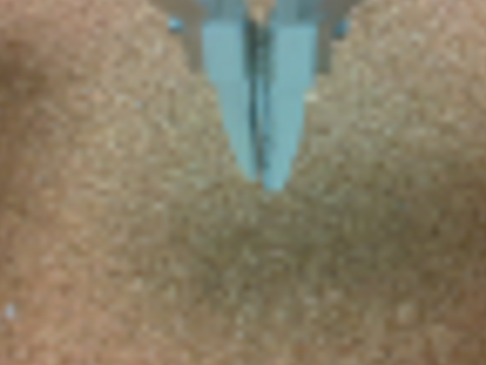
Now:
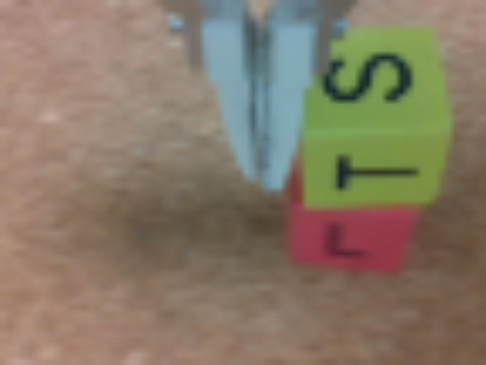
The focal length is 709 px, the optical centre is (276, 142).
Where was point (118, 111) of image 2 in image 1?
[369, 95]
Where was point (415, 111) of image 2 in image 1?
out of view
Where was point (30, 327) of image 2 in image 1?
[313, 272]
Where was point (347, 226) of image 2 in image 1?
out of view
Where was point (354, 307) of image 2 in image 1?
out of view
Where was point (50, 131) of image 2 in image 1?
[313, 109]
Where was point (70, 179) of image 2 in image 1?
[334, 151]
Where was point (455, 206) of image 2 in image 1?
out of view
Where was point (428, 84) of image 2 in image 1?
out of view
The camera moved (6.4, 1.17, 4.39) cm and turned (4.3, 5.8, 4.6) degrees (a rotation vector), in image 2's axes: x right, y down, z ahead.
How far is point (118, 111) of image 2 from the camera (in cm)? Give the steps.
Same point in image 1: (369, 95)
Lens distortion: small
Corrected for the turn = (369, 95) rotated by (-4.3, -5.8, -4.6) degrees = (295, 144)
Disparity in x = 295 - 118 = 177 px
Pixels from centre = 295 - 276 = 19 px
Depth = (focal length * move right - pixels from centre * move ahead) / disparity = (709 * 6.4 - 19 * 4.39) / 177 = (4537.6 - 83.41) / 177 = 4454.19 / 177 = 25.2 cm
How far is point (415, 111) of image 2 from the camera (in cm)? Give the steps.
Same point in image 1: out of view, so can't triangulate
Depth: about 17.0 cm
